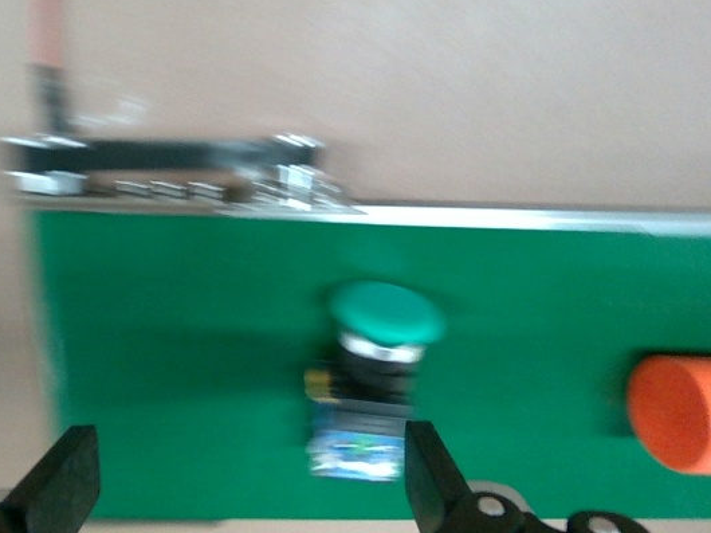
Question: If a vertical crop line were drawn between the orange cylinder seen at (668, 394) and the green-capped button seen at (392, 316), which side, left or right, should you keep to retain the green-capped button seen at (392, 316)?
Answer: left

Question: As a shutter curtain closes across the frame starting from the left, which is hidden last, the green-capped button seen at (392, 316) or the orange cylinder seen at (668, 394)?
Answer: the orange cylinder

